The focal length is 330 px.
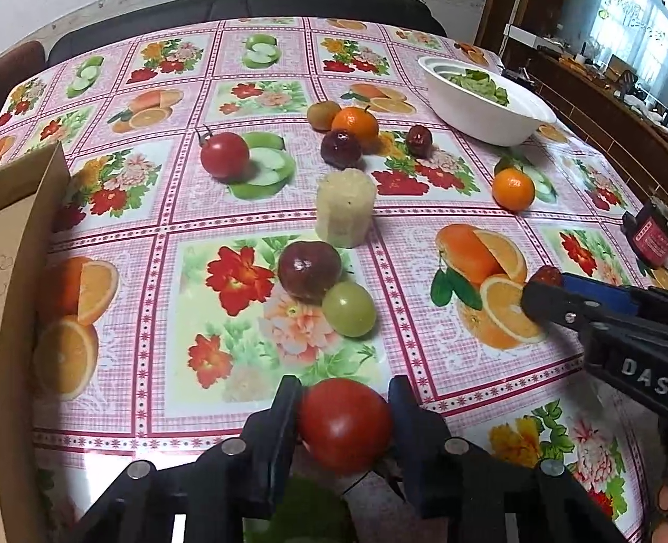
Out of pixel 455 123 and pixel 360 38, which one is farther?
pixel 360 38

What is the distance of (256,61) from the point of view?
13.06 inches

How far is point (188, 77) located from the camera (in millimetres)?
303

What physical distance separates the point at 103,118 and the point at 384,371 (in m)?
0.364

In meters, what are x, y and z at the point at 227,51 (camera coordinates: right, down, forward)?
(-0.136, -0.283, 0.330)

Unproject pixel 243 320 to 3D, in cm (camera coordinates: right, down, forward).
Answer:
(-4.1, 2.2, 14.3)

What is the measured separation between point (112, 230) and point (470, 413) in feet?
0.733

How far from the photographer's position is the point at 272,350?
135mm

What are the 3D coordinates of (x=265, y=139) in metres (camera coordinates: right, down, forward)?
(-0.054, -0.105, 0.240)

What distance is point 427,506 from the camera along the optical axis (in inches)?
2.34

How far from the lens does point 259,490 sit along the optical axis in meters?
0.064

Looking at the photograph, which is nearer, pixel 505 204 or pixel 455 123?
pixel 505 204

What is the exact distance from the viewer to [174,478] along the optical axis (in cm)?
6.5

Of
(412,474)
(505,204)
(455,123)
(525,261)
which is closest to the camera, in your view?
(412,474)

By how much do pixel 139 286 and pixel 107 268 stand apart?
29 mm

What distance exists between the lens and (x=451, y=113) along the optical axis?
26.3 cm

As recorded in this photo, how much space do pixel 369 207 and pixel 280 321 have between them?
0.071 m

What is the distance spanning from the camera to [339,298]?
0.134m

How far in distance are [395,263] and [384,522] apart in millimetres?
126

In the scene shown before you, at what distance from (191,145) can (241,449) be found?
23.2 cm

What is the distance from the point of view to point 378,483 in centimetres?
10.3

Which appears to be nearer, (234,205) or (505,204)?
(234,205)

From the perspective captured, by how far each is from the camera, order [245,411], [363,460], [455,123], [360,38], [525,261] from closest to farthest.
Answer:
[363,460]
[245,411]
[525,261]
[455,123]
[360,38]
